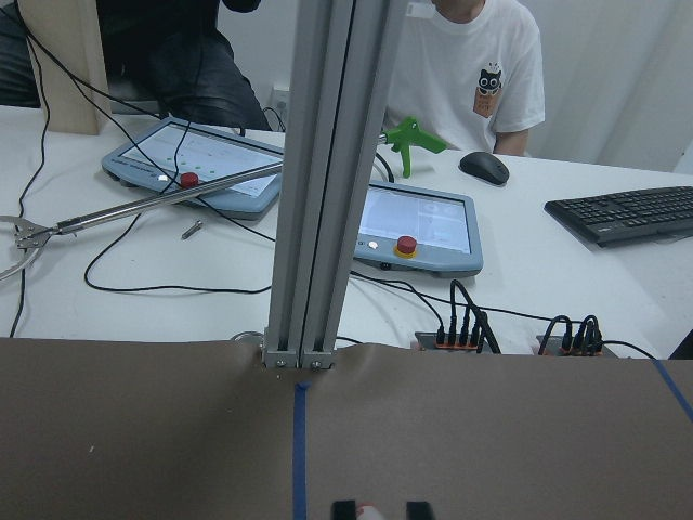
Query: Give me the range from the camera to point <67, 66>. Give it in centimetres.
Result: Approximately 88.1 centimetres
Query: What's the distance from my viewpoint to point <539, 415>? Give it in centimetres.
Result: Approximately 48.0 centimetres
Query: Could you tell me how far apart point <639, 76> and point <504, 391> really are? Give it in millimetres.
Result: Approximately 2034 millimetres
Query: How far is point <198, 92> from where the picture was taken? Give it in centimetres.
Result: Approximately 110.5 centimetres
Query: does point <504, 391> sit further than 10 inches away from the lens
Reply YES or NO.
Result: YES
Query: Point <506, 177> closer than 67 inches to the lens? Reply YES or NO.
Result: YES
